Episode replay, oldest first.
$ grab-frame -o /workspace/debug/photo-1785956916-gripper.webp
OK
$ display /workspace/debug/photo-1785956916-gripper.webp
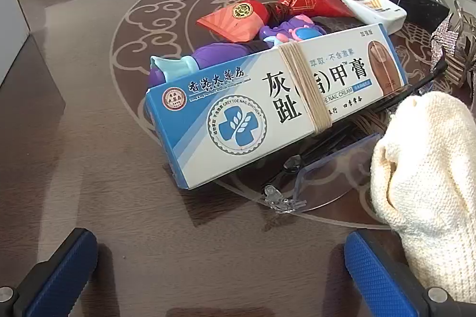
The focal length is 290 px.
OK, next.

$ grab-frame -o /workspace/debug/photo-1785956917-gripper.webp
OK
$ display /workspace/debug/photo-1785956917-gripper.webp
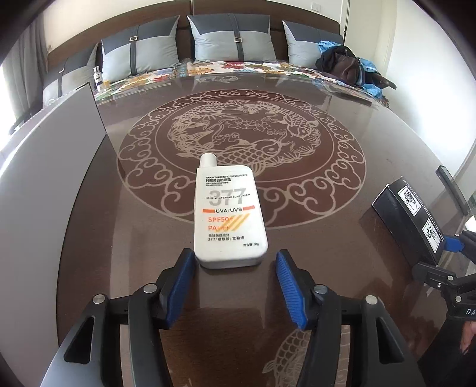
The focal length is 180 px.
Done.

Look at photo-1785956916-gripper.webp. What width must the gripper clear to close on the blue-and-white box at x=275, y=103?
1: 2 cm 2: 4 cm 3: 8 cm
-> 2: 4 cm
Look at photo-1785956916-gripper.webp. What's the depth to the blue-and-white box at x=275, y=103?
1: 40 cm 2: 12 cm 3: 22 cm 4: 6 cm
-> 2: 12 cm
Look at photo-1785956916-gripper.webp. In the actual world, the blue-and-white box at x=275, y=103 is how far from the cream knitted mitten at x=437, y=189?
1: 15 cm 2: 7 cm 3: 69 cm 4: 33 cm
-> 2: 7 cm
